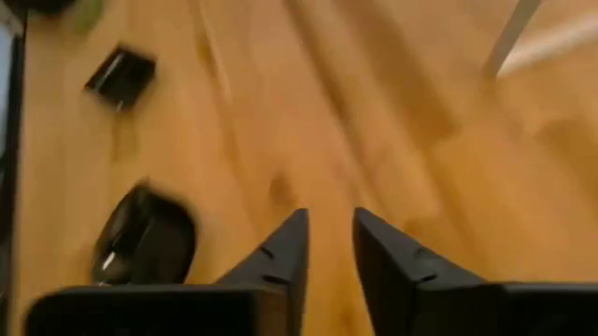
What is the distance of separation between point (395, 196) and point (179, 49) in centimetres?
26.9

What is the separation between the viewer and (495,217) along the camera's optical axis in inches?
8.20

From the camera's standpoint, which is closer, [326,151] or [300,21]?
[326,151]

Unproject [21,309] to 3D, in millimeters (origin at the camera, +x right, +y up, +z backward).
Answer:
(-237, -118, -250)

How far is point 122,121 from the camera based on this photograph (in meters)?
0.303

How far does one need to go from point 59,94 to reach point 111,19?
111 millimetres

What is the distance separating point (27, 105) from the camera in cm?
33.7

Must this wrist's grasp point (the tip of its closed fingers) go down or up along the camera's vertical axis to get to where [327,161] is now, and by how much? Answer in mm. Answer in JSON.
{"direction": "up", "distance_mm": 23}

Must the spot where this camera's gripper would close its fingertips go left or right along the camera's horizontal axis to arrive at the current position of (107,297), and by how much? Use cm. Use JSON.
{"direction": "left", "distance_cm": 3.3}

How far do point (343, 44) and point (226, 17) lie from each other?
0.450ft

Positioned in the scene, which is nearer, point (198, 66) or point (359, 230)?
point (359, 230)

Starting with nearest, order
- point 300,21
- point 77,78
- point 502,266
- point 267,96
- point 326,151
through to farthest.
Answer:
point 502,266 < point 326,151 < point 267,96 < point 300,21 < point 77,78

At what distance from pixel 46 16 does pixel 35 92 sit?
120 mm

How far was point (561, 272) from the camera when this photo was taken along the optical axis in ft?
0.623

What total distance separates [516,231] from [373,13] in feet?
0.741

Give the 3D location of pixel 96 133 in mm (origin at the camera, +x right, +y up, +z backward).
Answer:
(-211, 35, -304)

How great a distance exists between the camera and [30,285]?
0.256m

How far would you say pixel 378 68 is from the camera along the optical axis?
268 mm

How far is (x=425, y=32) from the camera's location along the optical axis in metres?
0.272

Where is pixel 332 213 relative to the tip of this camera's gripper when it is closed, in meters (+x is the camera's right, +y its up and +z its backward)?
(0.010, -0.016, -0.122)

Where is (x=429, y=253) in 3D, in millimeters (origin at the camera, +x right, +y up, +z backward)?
(29, -20, -71)

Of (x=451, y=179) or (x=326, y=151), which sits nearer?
(x=451, y=179)

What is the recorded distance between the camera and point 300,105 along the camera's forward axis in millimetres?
270

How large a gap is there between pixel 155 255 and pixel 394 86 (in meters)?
0.238

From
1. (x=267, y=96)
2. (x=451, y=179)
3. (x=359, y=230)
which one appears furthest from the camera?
(x=267, y=96)

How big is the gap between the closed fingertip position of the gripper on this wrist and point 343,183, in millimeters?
130

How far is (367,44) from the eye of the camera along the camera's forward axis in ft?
0.918
